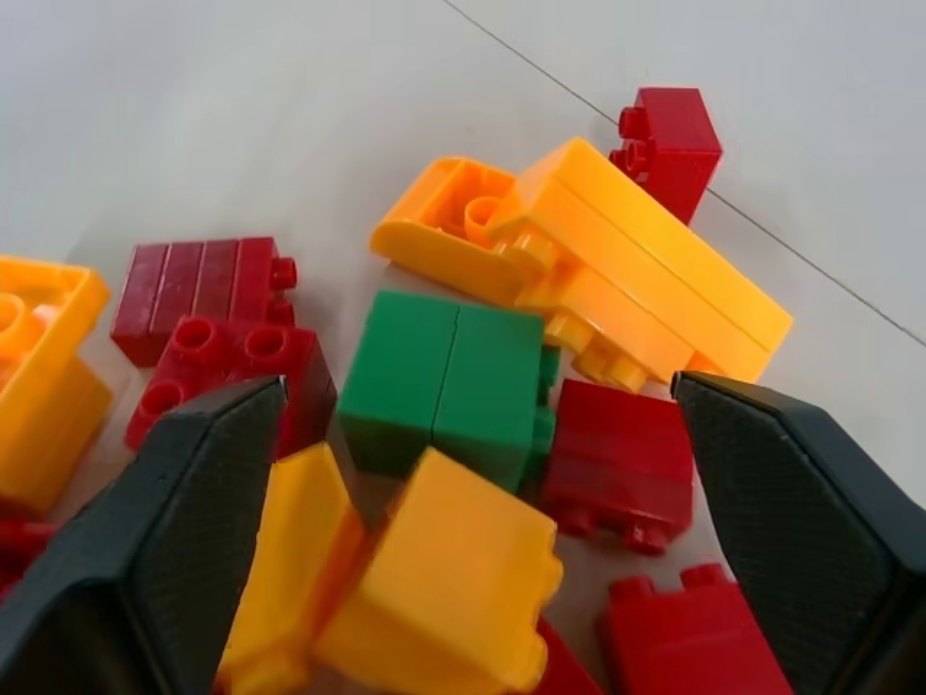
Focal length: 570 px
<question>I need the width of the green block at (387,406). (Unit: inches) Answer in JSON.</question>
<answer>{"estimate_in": 0.7}</answer>
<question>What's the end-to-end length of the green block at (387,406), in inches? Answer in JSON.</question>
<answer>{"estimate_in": 1.6}</answer>
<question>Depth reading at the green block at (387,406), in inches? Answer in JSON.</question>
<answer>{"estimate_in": 4.3}</answer>
